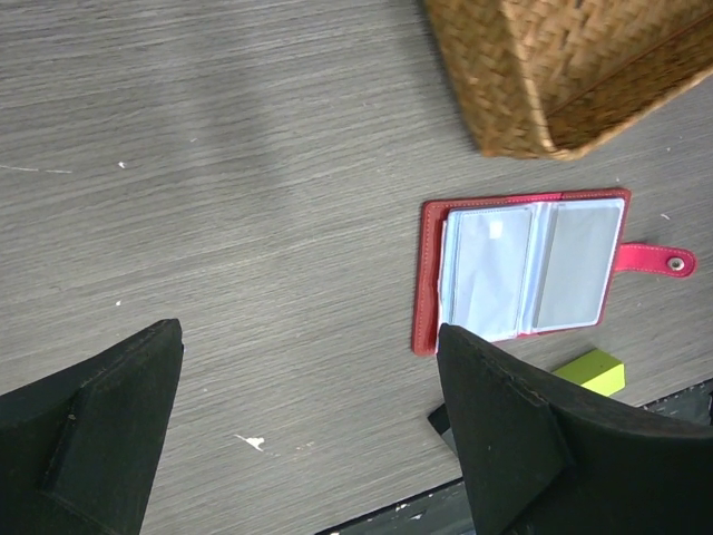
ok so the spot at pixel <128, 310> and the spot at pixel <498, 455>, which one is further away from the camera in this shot the spot at pixel <128, 310>
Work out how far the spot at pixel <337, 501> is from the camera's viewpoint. approximately 0.353 m
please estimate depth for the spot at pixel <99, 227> approximately 0.231 m
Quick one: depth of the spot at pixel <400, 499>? approximately 0.376 m
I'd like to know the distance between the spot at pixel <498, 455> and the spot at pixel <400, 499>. approximately 0.308 m
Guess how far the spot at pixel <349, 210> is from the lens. approximately 0.279 m
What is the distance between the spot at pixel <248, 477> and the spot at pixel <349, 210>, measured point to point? approximately 0.190 m
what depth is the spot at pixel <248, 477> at approximately 0.317 m
